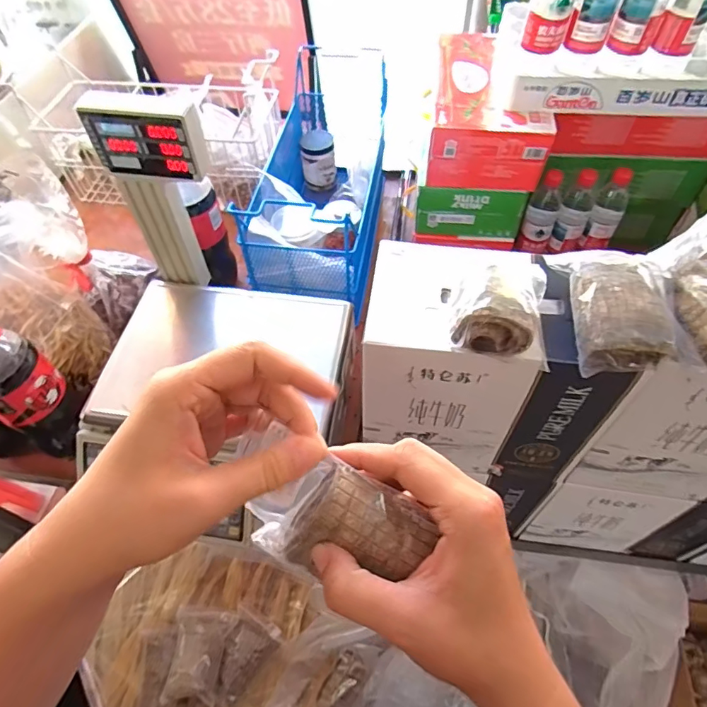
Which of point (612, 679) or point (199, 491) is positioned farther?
point (612, 679)

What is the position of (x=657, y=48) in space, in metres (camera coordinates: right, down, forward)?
(0.455, -0.457, 0.725)

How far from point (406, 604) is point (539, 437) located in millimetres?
304

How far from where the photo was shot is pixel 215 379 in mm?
234

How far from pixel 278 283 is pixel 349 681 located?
0.651 m

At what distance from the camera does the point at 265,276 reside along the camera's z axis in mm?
890

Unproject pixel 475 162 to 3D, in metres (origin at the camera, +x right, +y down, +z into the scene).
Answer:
(0.208, -0.325, 0.826)

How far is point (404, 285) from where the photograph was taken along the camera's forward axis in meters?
0.446

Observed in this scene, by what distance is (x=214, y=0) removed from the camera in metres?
1.275

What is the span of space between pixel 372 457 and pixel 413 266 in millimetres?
250

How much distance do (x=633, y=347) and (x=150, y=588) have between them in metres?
0.804

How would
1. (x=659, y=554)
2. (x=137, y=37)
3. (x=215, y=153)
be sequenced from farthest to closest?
(x=137, y=37) > (x=215, y=153) > (x=659, y=554)

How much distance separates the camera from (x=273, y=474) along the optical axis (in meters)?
0.232

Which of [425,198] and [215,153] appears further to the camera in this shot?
[215,153]

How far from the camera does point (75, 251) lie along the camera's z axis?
32.57 inches

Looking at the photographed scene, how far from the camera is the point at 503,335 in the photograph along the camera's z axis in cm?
35.9

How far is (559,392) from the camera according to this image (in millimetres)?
414

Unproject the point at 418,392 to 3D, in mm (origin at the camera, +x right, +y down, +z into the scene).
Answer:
(60, 36, 448)

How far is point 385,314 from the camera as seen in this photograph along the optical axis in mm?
422

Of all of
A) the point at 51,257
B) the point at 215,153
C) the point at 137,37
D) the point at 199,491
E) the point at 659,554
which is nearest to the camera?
the point at 199,491

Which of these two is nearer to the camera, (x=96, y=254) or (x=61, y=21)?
(x=96, y=254)

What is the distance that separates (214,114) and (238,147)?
0.313 ft

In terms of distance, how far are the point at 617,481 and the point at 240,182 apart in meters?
0.928
